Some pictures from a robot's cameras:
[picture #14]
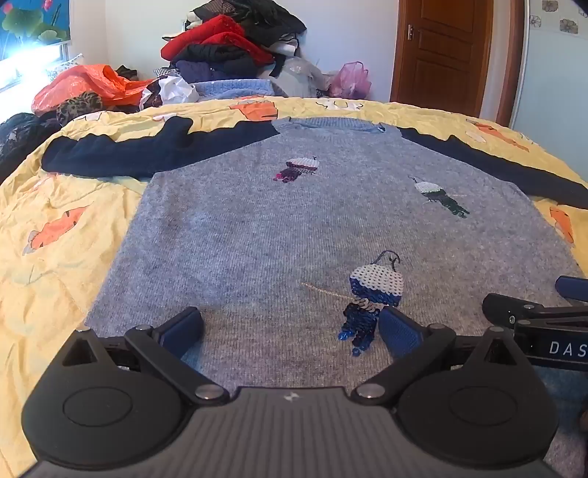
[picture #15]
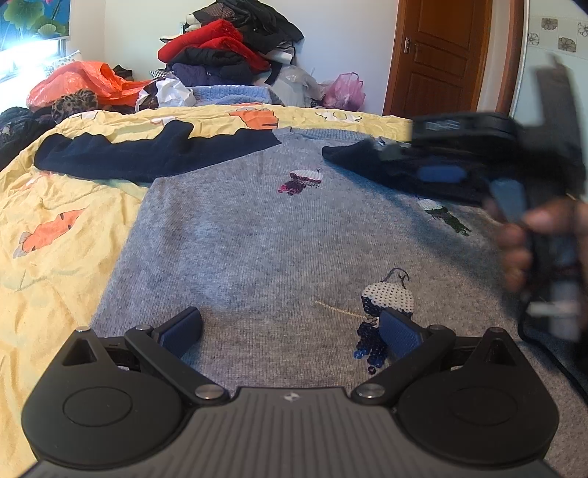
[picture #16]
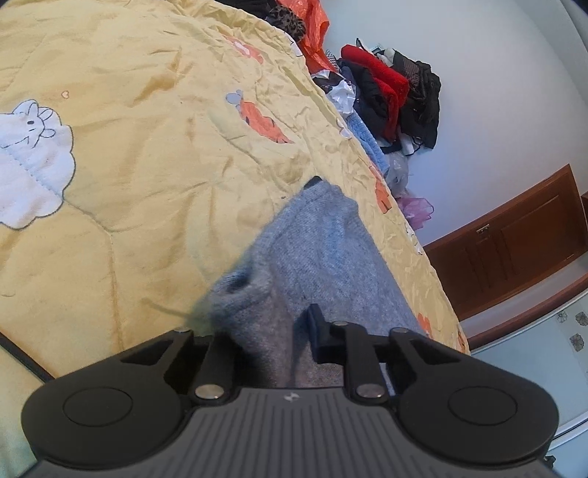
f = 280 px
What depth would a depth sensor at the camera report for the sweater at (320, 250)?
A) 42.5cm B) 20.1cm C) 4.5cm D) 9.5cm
B
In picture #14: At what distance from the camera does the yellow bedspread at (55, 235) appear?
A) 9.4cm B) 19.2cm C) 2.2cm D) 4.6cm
B
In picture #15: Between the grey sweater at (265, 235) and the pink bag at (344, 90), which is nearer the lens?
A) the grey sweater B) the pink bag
A
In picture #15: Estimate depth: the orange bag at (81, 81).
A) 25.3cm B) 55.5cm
B
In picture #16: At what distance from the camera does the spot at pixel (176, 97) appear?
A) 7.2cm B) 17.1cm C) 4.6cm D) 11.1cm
B
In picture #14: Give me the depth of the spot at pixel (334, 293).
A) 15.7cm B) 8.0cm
A
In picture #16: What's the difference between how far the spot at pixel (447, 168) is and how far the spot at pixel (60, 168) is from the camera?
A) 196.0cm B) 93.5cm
A
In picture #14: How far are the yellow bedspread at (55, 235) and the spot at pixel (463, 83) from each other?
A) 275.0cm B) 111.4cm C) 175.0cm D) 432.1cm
A
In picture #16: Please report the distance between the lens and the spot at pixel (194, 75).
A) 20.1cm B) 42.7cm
A
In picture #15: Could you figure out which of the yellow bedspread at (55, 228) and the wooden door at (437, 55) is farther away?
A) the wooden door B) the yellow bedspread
A
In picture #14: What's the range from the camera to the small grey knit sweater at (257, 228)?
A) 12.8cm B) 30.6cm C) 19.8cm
C
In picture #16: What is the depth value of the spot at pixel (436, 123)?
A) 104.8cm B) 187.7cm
B
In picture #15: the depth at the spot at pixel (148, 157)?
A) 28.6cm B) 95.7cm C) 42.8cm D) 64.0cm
A
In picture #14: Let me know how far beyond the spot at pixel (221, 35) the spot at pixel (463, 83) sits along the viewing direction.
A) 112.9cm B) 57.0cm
B
